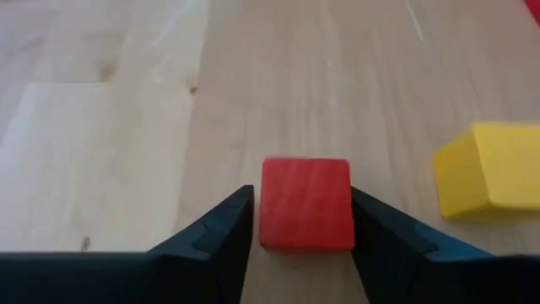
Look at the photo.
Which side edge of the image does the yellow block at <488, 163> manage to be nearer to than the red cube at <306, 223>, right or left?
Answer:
right
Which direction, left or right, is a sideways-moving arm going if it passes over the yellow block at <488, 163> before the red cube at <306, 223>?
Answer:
left
